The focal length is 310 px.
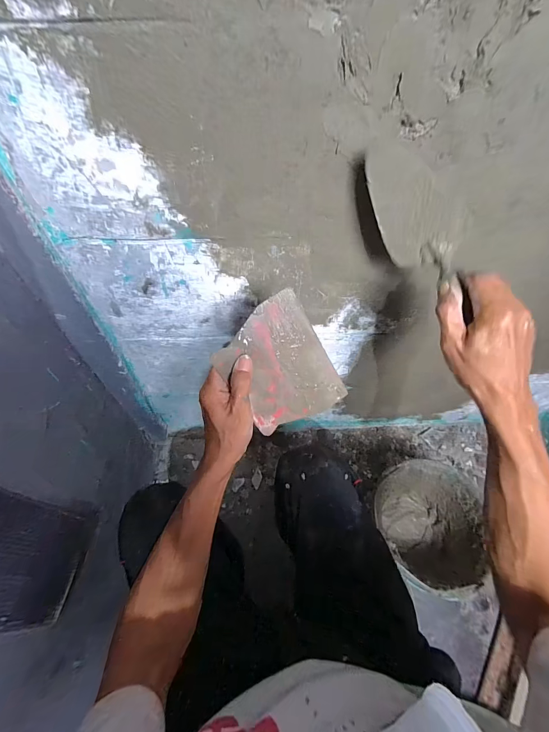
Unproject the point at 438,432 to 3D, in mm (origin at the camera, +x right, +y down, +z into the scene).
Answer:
(510, 207, 974)

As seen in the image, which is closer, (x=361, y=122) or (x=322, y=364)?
(x=361, y=122)

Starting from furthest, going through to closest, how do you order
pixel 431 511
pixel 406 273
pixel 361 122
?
1. pixel 431 511
2. pixel 406 273
3. pixel 361 122

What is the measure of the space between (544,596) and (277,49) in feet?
1.90

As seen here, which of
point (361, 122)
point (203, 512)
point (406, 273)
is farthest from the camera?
point (406, 273)

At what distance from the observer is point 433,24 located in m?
0.27

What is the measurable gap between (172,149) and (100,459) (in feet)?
1.75

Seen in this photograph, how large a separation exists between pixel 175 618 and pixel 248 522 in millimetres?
517

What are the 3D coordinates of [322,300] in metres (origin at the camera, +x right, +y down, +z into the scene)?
(0.080, -0.110, 0.525)

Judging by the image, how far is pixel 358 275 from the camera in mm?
491

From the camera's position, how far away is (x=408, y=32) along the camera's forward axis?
0.903ft

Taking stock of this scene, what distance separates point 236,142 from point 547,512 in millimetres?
499

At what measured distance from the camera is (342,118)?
0.32 m

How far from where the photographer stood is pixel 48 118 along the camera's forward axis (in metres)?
0.31

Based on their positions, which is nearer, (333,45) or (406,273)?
(333,45)

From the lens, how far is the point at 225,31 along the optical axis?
266 millimetres

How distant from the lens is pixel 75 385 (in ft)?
1.77

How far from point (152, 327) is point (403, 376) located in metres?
0.58

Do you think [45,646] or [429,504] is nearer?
[45,646]

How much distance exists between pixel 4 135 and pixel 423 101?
1.382 ft

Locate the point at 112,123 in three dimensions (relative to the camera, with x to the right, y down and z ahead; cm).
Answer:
(-16.2, -24.2, 31.3)

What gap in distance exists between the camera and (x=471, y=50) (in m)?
0.29

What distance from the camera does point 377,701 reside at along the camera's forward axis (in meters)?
0.34
